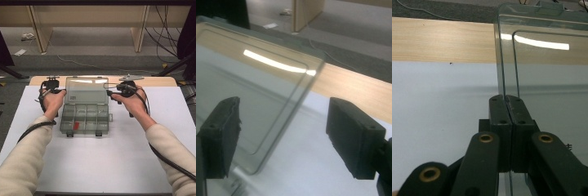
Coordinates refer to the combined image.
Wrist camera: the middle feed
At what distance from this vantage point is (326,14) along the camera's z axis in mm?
2008

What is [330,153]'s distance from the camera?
0.656ft

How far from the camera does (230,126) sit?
77 millimetres

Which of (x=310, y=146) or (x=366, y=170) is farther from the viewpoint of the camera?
(x=310, y=146)

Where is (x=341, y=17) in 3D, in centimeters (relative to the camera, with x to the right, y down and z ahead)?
(49.3, -84.6, 195.5)

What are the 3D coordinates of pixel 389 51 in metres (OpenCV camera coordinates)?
(0.750, -0.366, 1.528)

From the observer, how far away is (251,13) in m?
2.037

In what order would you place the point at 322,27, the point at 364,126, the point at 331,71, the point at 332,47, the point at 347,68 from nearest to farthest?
the point at 364,126 → the point at 331,71 → the point at 347,68 → the point at 332,47 → the point at 322,27

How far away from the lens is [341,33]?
1.722 metres

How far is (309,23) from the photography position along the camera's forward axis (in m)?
1.847

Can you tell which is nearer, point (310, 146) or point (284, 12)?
point (310, 146)

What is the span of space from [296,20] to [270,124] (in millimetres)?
1626

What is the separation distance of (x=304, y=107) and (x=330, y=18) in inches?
76.34

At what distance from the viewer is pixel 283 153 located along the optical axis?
197mm

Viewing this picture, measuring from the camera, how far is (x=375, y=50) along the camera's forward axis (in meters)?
1.538

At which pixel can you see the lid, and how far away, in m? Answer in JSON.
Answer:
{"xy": [233, 77], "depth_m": 0.279}

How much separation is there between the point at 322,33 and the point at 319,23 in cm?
22.8

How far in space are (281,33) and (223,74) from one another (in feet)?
5.031
